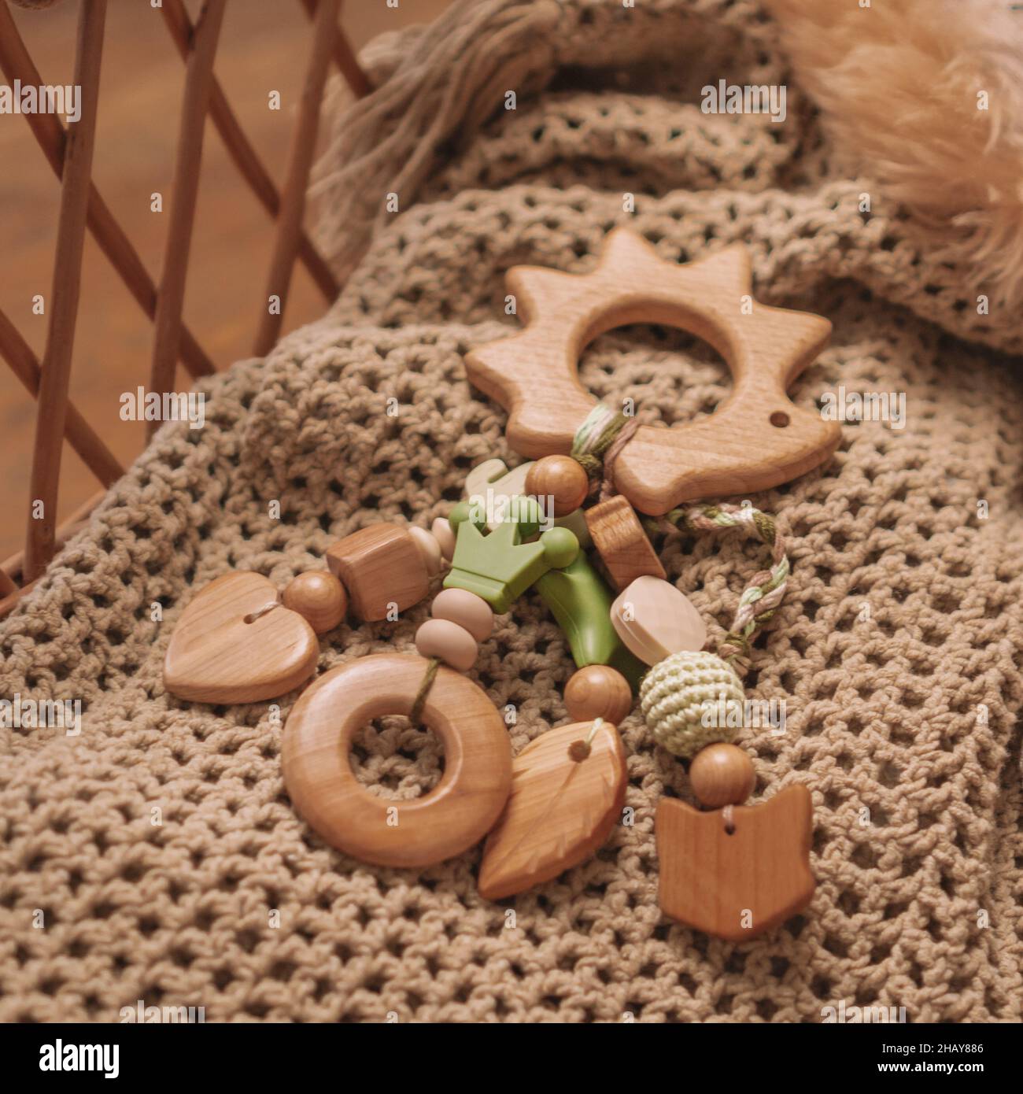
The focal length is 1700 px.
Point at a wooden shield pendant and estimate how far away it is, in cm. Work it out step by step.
Location: (736, 864)
Edge pixels: (661, 883), (809, 846)
Apparent size = √((809 − 661)² + (883 − 846)²) = 153 px
Physical size ≈ 3.4 cm
Distance from the camera = focal length × physical size ÷ apparent size = 1700 × 3.4 ÷ 153 = 37.8 cm
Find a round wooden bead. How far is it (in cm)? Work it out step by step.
Location: (721, 776)
Edge pixels: (689, 768), (754, 782)
Apparent size = √((754 − 689)² + (782 − 768)²) = 66 px
Physical size ≈ 1.5 cm
Distance from the camera = focal length × physical size ÷ apparent size = 1700 × 1.5 ÷ 66 = 38.6 cm
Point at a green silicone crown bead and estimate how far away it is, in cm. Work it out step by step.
Location: (504, 552)
Edge pixels: (451, 561), (577, 541)
Apparent size = √((577 − 451)² + (561 − 541)²) = 128 px
Physical size ≈ 3.1 cm
Distance from the camera = focal length × physical size ÷ apparent size = 1700 × 3.1 ÷ 128 = 41.2 cm
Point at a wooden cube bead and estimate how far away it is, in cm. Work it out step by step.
Location: (380, 569)
Edge pixels: (339, 541), (421, 599)
Apparent size = √((421 − 339)² + (599 − 541)²) = 100 px
Physical size ≈ 2.5 cm
Distance from the camera = focal length × physical size ÷ apparent size = 1700 × 2.5 ÷ 100 = 42.5 cm
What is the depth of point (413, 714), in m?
0.40
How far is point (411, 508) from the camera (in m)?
0.45
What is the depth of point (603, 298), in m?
0.45
